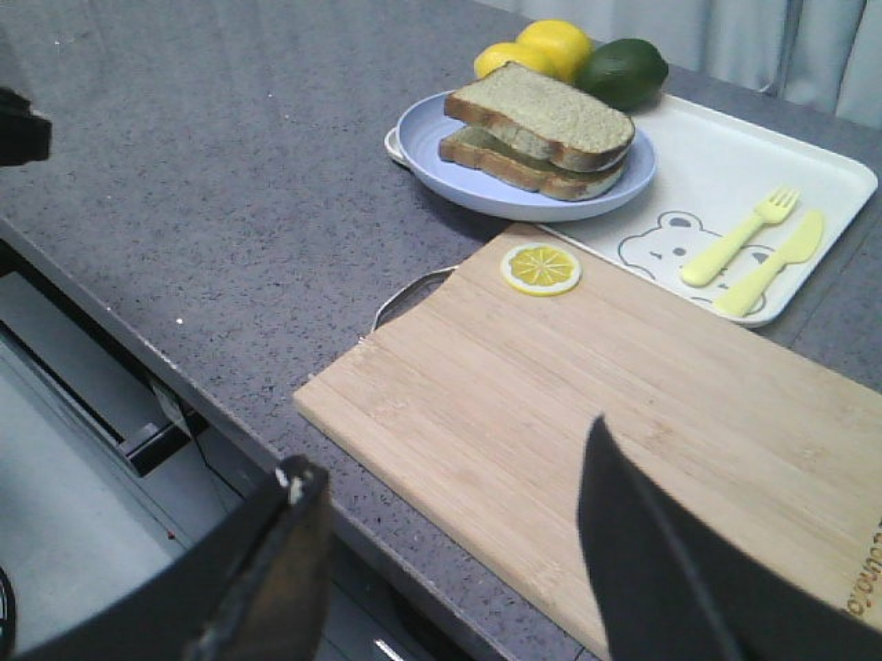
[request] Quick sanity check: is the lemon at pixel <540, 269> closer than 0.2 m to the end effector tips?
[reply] no
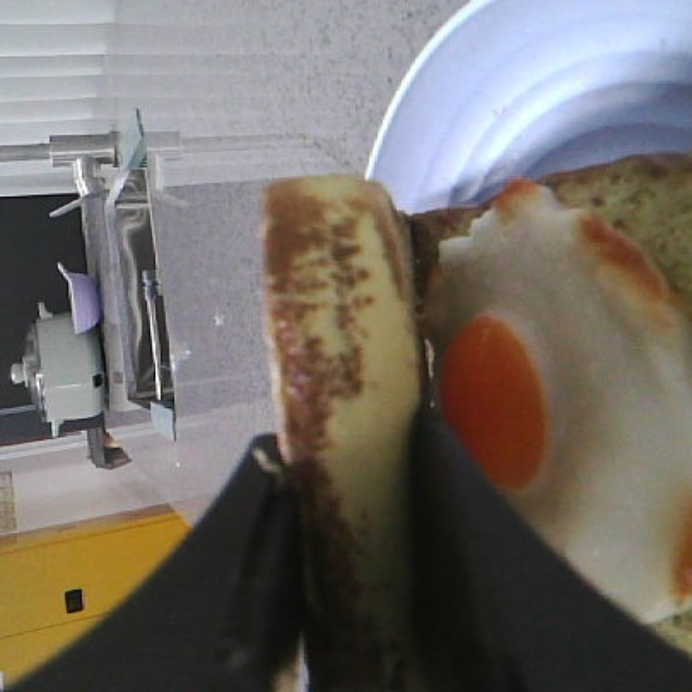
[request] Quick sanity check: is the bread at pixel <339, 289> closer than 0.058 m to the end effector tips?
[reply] yes
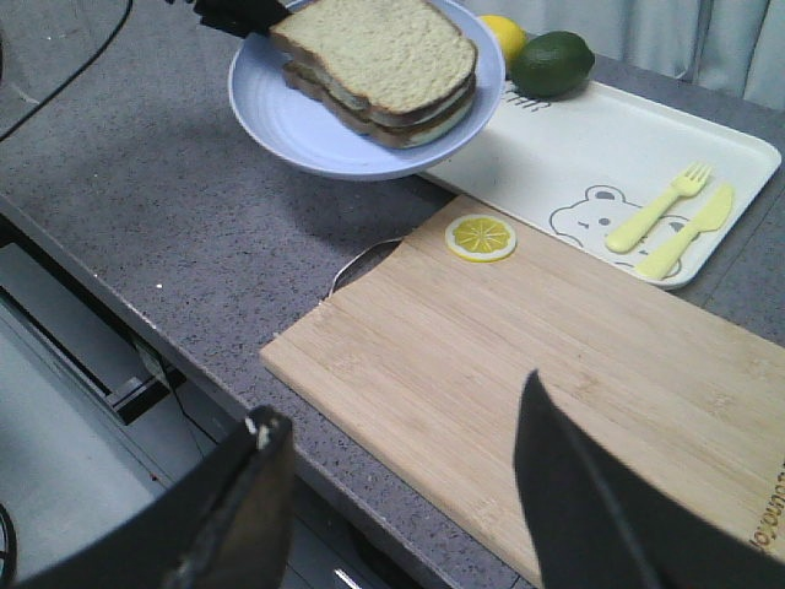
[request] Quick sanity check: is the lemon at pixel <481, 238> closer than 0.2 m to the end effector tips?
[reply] no
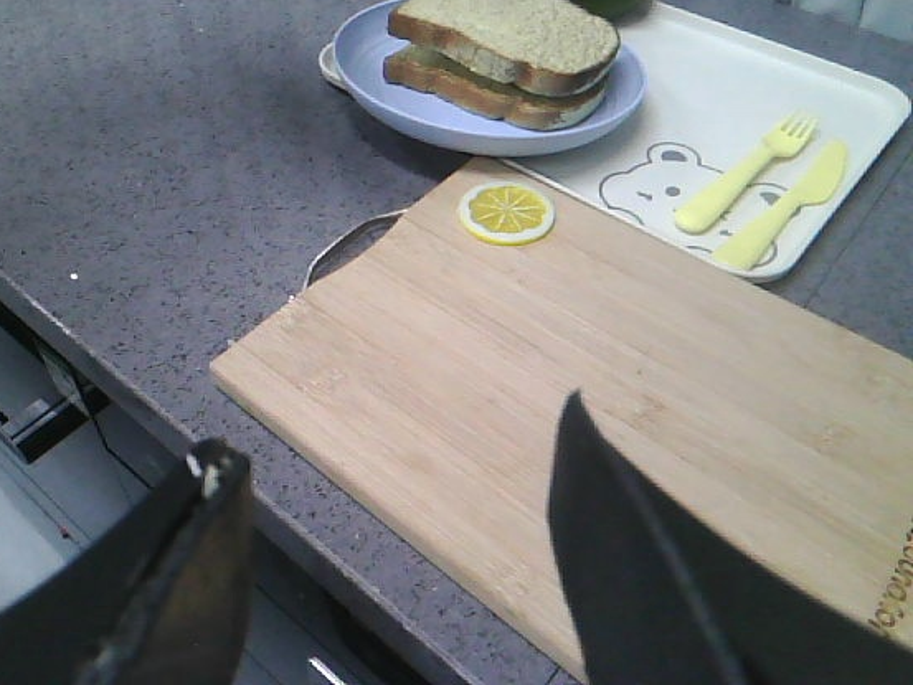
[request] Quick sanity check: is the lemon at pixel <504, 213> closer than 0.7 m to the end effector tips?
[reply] yes
